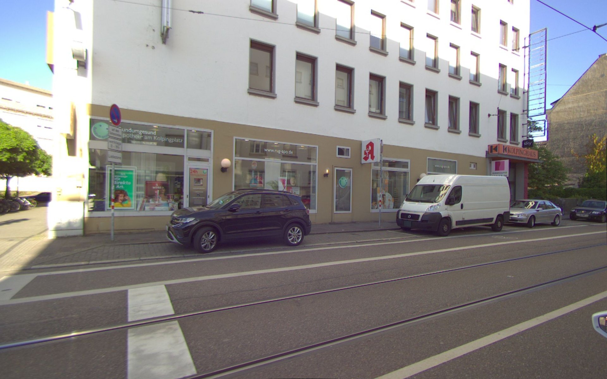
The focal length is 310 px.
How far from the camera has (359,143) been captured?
15.3 meters

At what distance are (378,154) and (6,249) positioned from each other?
12.9 meters

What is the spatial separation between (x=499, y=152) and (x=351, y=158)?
1187 cm

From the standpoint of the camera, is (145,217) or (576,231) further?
(576,231)

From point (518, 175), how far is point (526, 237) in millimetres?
15184

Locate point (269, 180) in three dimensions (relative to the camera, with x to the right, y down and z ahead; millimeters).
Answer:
(-1584, -488, 13480)

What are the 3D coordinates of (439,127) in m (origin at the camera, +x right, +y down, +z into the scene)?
(7.94, -3.70, 18.52)

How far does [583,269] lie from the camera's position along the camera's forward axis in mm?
6404

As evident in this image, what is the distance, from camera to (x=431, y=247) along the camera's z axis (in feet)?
28.7

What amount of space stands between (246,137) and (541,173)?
2817 cm

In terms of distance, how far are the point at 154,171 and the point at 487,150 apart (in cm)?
2020

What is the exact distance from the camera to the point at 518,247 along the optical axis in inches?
352

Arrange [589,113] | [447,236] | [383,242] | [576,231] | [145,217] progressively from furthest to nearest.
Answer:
[589,113] > [576,231] > [447,236] > [145,217] > [383,242]

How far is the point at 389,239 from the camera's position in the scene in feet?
34.0

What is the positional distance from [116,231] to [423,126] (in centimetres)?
1571

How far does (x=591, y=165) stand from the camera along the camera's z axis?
5055cm

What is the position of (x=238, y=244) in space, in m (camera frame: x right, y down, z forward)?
(-1.89, 1.44, 8.77)

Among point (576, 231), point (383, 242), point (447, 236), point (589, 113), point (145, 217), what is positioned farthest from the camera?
point (589, 113)

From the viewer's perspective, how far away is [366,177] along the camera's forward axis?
15.6 m

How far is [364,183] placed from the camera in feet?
51.0

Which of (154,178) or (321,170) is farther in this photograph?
(321,170)

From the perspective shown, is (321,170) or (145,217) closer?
(145,217)

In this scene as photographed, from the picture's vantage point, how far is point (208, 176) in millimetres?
11602
